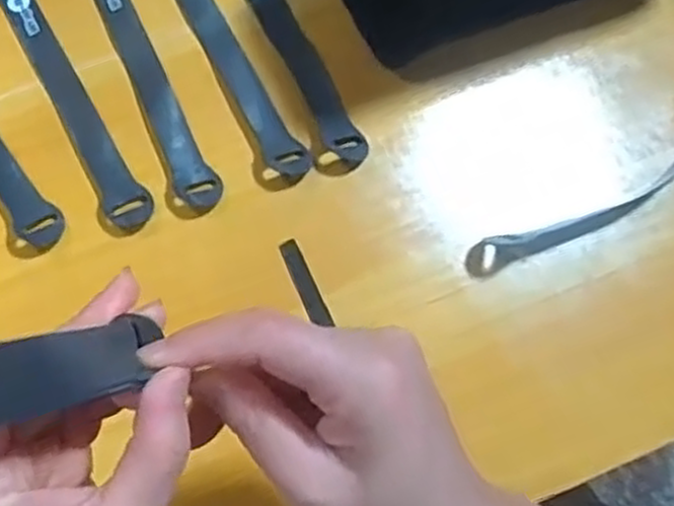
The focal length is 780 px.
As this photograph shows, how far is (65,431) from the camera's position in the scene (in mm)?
259

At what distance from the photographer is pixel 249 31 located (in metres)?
0.448

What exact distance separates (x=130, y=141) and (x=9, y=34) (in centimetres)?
10.3

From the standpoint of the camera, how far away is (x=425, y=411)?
0.257 metres

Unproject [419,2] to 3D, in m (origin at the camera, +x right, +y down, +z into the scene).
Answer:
(0.038, -0.124, 0.396)

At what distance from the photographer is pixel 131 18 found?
0.441 meters

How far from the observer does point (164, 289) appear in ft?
1.286

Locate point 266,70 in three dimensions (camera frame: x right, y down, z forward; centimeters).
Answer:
(-4.2, -10.4, 44.1)

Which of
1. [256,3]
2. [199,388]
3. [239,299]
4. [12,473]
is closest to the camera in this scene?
[12,473]

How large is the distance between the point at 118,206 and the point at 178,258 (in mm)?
43

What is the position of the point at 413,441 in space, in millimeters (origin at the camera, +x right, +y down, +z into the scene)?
(20, 56, 248)

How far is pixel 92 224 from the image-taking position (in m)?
0.398

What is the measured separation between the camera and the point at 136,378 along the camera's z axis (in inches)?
9.65

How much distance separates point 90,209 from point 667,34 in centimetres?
34.9

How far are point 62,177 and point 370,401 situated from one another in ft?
0.779

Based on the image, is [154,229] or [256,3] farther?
[256,3]

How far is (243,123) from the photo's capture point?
429mm

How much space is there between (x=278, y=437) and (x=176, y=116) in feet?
0.745

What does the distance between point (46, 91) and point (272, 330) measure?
25.3cm

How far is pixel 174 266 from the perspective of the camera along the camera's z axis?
398mm

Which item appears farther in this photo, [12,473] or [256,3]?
[256,3]

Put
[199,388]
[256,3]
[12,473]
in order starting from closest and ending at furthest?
[12,473], [199,388], [256,3]
